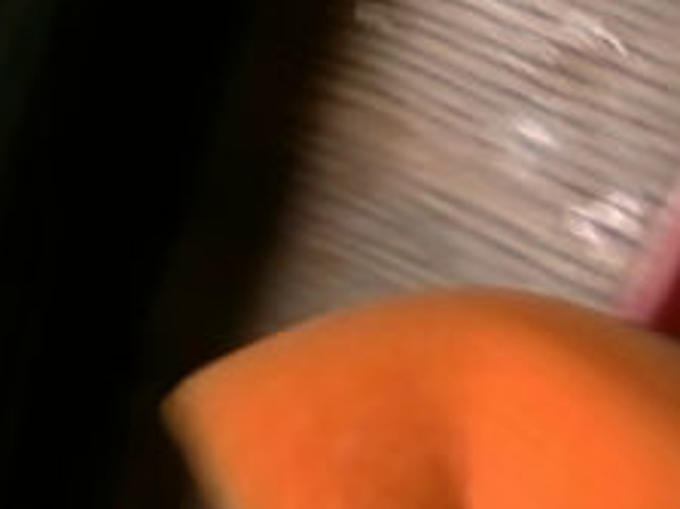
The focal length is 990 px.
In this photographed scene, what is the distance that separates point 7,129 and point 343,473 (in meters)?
0.076

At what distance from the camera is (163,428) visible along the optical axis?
17.6 centimetres

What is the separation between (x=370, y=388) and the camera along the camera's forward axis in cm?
9.1

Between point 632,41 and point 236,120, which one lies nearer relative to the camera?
point 632,41

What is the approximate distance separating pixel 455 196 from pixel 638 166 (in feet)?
0.093

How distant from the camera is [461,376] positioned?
0.288ft

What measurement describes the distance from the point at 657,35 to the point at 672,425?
2.65 inches

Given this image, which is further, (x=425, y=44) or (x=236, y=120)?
(x=236, y=120)

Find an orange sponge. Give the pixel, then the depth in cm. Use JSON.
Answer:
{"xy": [489, 480], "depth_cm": 8.2}

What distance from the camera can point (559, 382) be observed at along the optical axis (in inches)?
3.34

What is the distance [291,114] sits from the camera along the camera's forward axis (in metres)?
0.166

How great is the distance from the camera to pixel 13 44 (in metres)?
0.138

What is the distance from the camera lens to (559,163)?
13.8cm

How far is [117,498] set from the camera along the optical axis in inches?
7.12

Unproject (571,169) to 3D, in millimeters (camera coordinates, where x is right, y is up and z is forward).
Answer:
(33, 12, 136)

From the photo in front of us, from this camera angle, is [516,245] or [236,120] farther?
[236,120]

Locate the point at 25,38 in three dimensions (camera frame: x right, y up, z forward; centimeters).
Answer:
(-4.0, 2.8, 13.8)

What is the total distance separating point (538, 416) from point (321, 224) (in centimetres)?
8.2
